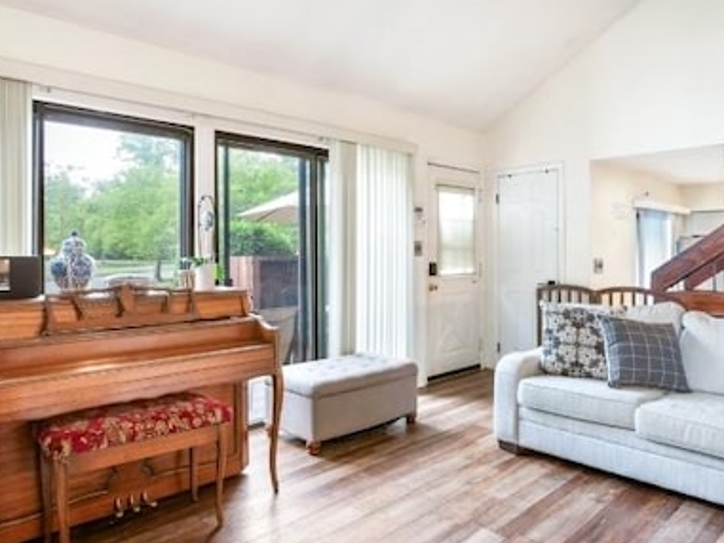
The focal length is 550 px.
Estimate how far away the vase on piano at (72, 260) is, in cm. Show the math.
Edges: (73, 231), (72, 290)
True span ≈ 27.0 cm
Span in the image = √((73 - 72)² + (290 - 231)²) = 59 px
Depth = focal length · true span / span in the image = 550 · 27.0 / 59 = 251.7 cm
